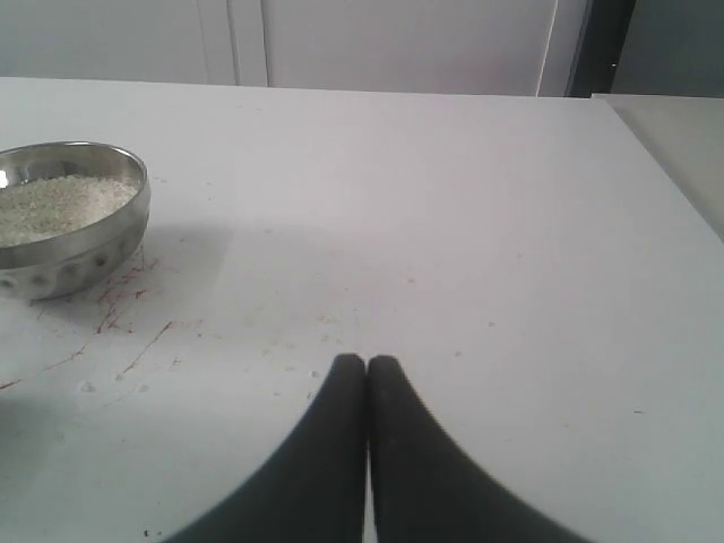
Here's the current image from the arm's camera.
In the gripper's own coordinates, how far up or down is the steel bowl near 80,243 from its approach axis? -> Down: 0.050 m.
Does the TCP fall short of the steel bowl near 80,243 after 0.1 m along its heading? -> Yes.
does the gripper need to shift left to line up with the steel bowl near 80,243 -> Yes.
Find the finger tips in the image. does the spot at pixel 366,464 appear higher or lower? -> Lower.
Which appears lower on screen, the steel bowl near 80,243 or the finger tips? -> The finger tips.
